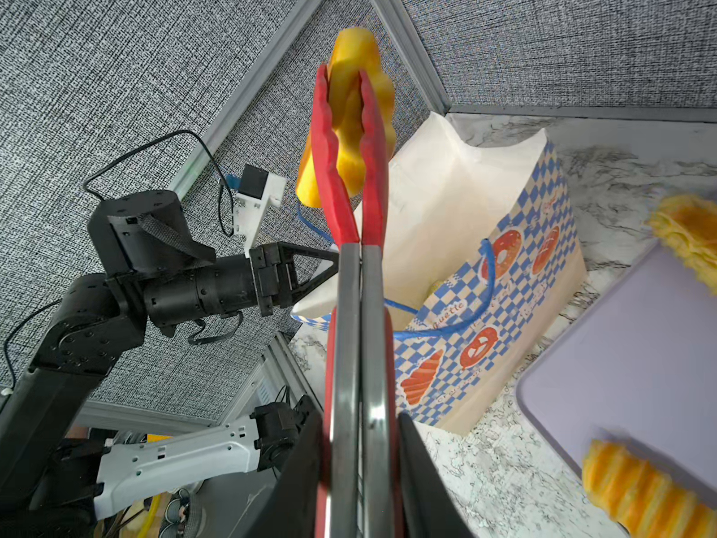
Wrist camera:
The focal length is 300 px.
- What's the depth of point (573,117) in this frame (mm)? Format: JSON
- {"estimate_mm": 551}
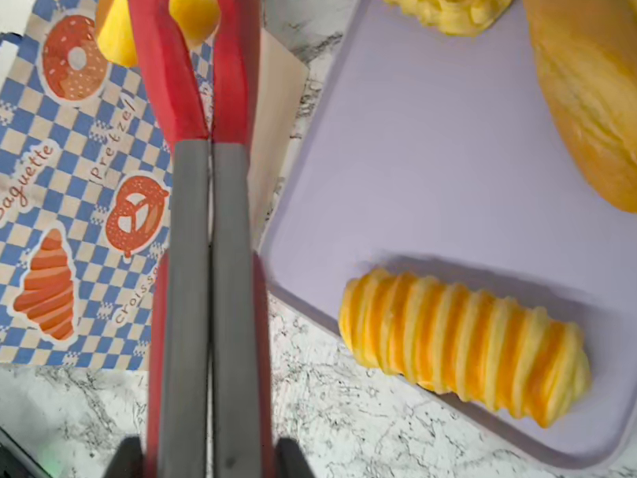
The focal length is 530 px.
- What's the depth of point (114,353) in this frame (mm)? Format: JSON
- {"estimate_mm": 372}
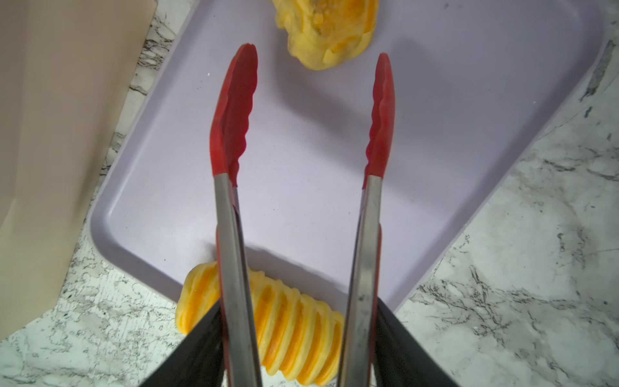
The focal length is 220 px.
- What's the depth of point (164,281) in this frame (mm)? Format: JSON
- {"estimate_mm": 202}
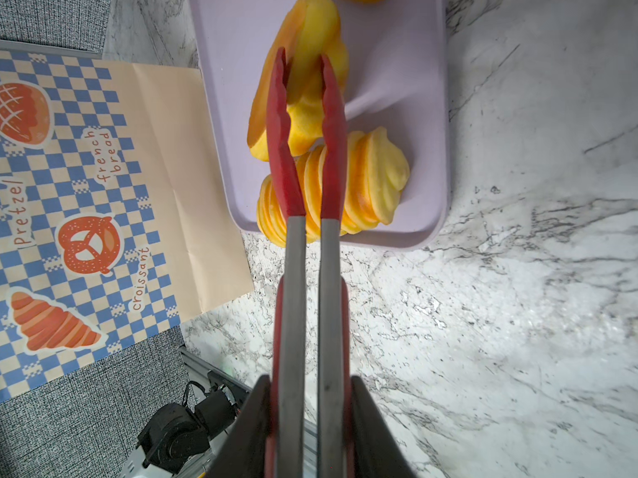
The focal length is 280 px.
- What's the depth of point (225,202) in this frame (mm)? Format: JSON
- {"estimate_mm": 360}
